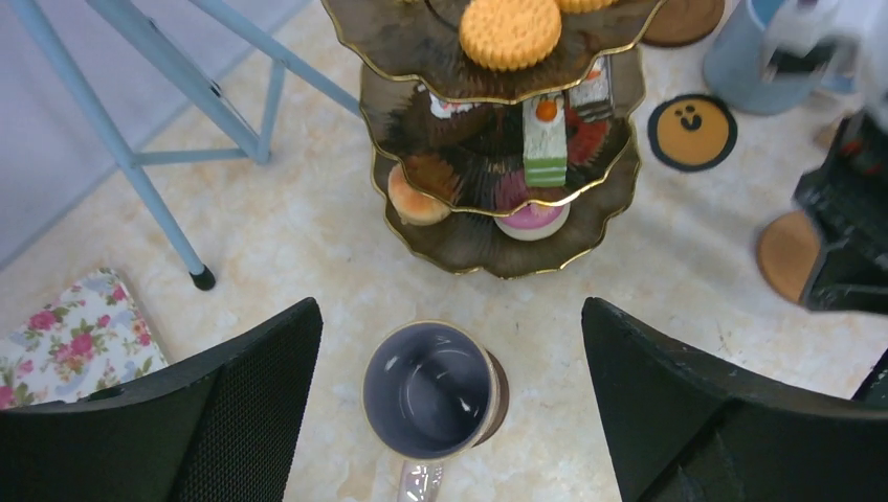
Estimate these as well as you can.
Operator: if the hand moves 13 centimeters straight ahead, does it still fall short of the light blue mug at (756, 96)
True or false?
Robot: true
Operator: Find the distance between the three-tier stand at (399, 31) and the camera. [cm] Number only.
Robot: 22
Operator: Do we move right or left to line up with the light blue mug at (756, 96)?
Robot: right
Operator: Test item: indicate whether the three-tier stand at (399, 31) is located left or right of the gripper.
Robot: left
